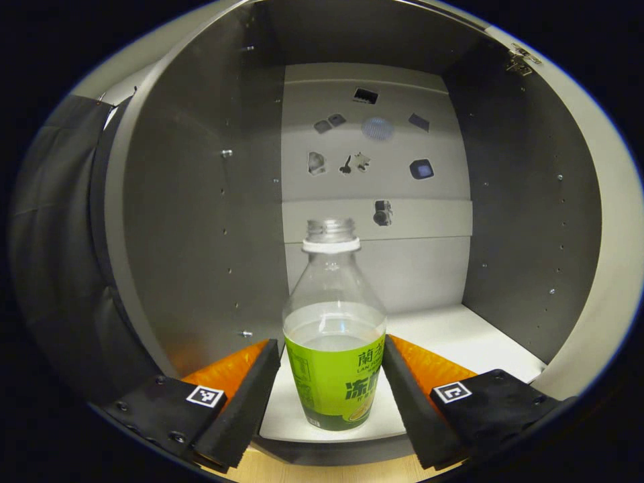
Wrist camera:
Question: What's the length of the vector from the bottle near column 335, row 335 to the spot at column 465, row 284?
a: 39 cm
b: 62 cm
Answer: a

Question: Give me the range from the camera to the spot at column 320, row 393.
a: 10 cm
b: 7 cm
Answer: a

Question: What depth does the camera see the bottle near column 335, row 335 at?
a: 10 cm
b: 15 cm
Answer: a

